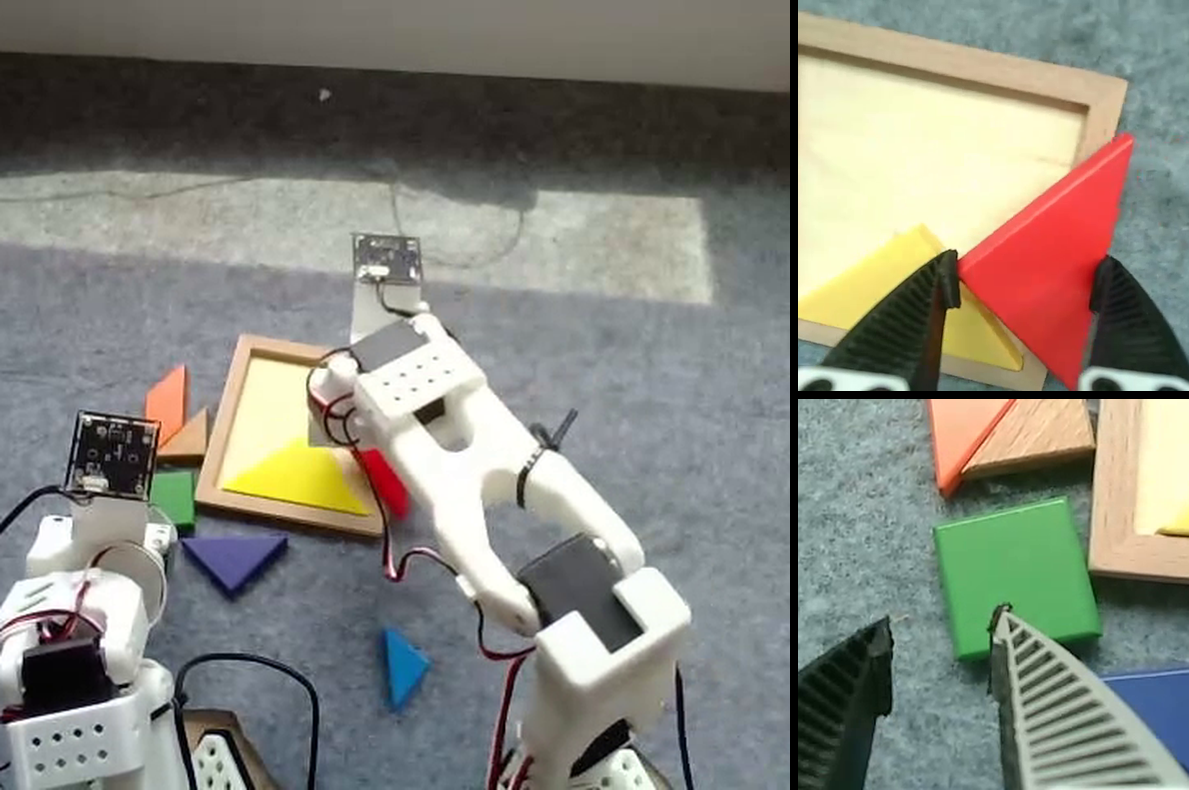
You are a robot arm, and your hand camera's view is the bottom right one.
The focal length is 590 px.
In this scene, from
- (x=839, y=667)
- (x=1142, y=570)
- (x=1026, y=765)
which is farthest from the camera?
(x=1142, y=570)

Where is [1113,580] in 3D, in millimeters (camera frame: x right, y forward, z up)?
(30, 154, 4)

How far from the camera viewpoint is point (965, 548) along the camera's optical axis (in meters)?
0.149

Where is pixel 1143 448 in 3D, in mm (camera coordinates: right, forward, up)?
(38, 154, 37)

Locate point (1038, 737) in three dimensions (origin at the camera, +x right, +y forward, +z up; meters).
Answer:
(0.006, 0.091, -0.021)

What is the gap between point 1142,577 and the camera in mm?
146

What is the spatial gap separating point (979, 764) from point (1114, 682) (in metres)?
0.039

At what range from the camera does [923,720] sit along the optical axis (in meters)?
0.153

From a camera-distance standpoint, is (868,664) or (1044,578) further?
(1044,578)

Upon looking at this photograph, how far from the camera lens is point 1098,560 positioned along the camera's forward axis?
5.70 inches

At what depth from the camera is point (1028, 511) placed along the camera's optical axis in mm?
149

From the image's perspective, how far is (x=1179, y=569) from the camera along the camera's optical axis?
0.469 feet

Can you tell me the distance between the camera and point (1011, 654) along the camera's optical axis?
11.1 cm

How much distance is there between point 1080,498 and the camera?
158 millimetres

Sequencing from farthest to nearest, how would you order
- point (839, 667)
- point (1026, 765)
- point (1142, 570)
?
point (1142, 570), point (839, 667), point (1026, 765)

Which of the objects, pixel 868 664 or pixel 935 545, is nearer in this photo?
pixel 868 664

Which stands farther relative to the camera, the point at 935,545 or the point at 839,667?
the point at 935,545

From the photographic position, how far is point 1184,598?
15.1cm

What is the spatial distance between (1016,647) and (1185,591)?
57 millimetres

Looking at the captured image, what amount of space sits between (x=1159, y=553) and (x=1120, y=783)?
7.3 cm

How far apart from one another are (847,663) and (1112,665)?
0.225 feet
